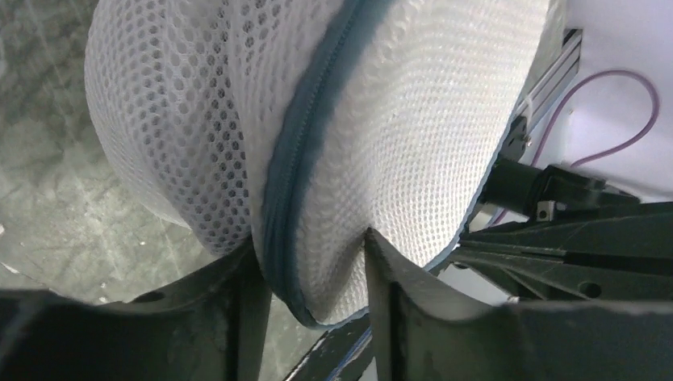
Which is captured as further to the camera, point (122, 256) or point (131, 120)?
point (122, 256)

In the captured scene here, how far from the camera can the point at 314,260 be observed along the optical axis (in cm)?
11.3

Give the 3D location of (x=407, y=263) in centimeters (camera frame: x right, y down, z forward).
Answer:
(2.2, 2.3, 11.0)

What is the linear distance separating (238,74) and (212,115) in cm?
1.8

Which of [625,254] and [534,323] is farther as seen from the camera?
[625,254]

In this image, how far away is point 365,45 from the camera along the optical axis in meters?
0.09

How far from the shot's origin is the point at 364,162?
4.41 inches

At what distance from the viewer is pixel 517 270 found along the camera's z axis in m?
0.19

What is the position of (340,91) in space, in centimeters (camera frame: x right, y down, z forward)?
(0.1, -2.6, 9.1)

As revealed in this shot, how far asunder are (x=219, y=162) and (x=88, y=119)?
9.1 centimetres

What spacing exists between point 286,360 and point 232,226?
242mm

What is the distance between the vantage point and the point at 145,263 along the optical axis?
196 millimetres

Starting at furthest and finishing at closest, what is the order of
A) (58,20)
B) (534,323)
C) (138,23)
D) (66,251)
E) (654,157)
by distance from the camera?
(654,157) > (66,251) > (58,20) > (138,23) > (534,323)

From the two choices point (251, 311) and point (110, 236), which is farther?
point (110, 236)

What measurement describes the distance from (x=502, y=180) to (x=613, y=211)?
23.9 centimetres

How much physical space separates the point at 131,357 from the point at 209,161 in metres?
0.06

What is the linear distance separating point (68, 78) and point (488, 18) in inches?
6.81

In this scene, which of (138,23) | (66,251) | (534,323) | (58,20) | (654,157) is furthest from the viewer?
(654,157)

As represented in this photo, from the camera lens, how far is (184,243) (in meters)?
0.21

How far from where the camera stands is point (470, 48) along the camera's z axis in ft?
0.43

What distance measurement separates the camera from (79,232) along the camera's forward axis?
0.554ft

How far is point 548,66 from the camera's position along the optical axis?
49.1 centimetres

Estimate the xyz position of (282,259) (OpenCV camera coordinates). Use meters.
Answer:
(-0.017, 0.021, 0.107)
